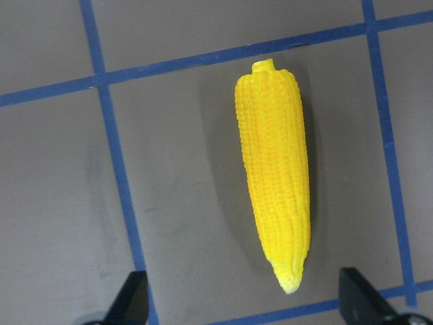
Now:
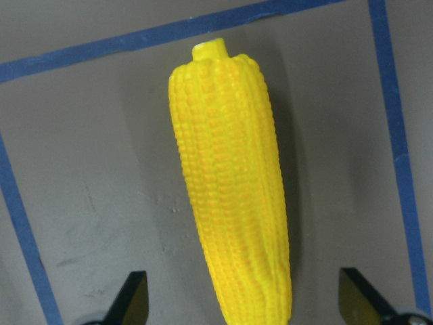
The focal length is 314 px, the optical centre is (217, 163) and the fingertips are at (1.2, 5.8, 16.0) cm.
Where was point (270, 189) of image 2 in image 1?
[300, 154]
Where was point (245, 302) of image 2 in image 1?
[280, 231]
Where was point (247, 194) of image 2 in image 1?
[286, 156]
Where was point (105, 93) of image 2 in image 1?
[188, 92]
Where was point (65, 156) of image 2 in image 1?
[157, 134]
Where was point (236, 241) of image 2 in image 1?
[276, 187]
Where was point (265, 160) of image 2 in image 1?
[297, 136]
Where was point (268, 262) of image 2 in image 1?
[297, 203]
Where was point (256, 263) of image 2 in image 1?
[288, 202]
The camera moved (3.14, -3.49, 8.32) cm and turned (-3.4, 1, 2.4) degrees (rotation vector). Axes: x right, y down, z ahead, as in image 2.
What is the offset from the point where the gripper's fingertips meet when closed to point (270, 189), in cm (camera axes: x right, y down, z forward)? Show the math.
Same point in image 1: (300, 154)
Lens distortion: small
Without the rotation = (300, 154) rotated by (3.4, -1, -2.4) degrees = (294, 132)
Parallax in y = 132 - 189 = -57 px
Pixels from centre = 132 - 163 = -31 px
Depth = (focal length * move down - pixels from centre * move ahead) / parallax = (314 * (-3.49) - (-31) * 8.32) / (-57) = (-1095.86 - (-257.92)) / (-57) = -837.94 / (-57) = 14.7 cm
Right of the camera = (x - centre x) * depth / focal length = (270 - 217) * 14.7 / 314 = 2.5 cm
Down from the camera = (y - centre y) * depth / focal length = (189 - 163) * 14.7 / 314 = 1.2 cm
Offset = (right, down, depth) - fingertips = (2.5, 1.2, 14.7) - (1.2, 5.8, 16.0) = (1.3, -4.6, -1.3) cm
Between the fingers? no
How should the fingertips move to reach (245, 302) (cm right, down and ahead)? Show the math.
Same point in image 1: (280, 231)
Lens distortion: small
Without the rotation = (280, 231) rotated by (3.4, -1, -2.4) degrees = (276, 209)
Parallax in y = 209 - 302 = -93 px
Pixels from centre = 209 - 163 = 46 px
Depth = (focal length * move down - pixels from centre * move ahead) / parallax = (314 * (-3.49) - 46 * 8.32) / (-93) = (-1095.86 - 382.72) / (-93) = -1478.58 / (-93) = 15.9 cm
Right of the camera = (x - centre x) * depth / focal length = (245 - 217) * 15.9 / 314 = 1.4 cm
Down from the camera = (y - centre y) * depth / focal length = (302 - 163) * 15.9 / 314 = 7.0 cm
Offset = (right, down, depth) - fingertips = (1.4, 7.0, 15.9) - (1.2, 5.8, 16.0) = (0.2, 1.2, -0.1) cm
Between the fingers? maybe
